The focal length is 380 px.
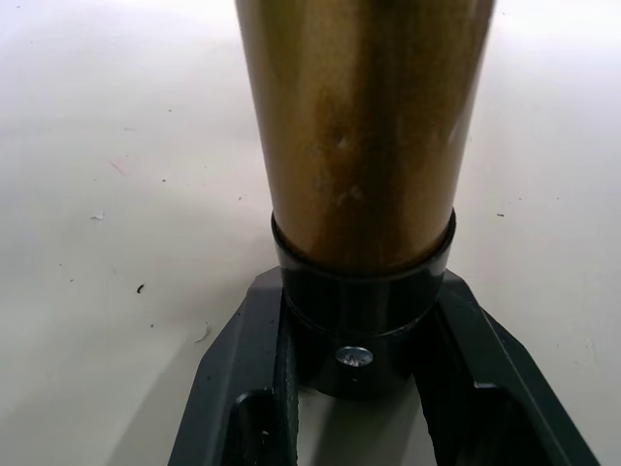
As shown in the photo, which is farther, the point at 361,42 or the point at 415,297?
the point at 415,297

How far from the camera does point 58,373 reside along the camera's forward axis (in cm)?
8.5

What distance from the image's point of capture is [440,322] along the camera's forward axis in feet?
0.221

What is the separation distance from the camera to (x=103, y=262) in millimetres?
107

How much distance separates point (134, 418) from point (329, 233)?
6.1 centimetres

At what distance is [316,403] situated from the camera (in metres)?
0.082

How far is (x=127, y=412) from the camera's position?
80mm

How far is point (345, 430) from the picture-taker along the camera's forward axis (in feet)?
0.259

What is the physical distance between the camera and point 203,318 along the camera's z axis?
96 mm

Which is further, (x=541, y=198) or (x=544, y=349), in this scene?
(x=541, y=198)

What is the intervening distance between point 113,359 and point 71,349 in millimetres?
11

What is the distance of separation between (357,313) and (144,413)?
0.053 meters

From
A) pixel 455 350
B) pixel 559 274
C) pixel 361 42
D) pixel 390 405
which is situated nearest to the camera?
pixel 361 42

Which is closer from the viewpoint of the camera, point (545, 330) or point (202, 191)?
point (545, 330)

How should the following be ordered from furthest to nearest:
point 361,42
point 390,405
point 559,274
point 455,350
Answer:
point 559,274 > point 390,405 > point 455,350 > point 361,42

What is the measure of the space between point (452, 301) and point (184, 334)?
0.203ft

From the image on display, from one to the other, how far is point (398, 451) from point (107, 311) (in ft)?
0.249

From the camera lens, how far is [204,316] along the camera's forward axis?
0.096m

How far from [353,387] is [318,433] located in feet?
0.042

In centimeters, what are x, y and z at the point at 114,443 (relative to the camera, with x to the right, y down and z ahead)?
(-3.9, 4.3, 7.6)

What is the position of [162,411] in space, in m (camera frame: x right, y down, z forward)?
(-0.031, 0.039, 0.081)

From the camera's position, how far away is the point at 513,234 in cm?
11.7

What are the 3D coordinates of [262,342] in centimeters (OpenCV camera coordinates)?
(-0.8, 1.9, 6.3)
